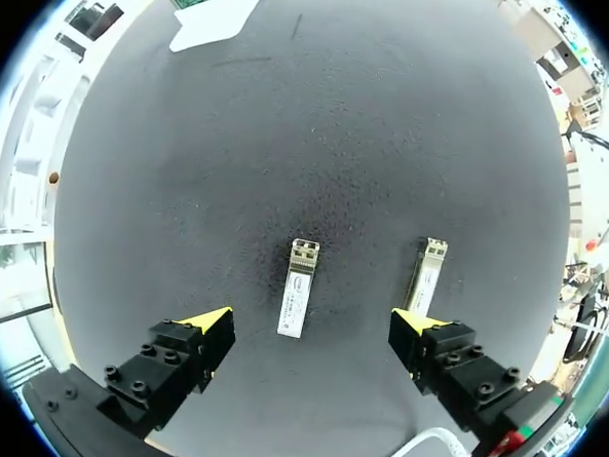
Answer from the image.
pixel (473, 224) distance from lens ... 113 mm.
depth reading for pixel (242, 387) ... 125 mm.
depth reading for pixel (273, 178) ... 125 mm.
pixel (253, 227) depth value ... 125 mm.
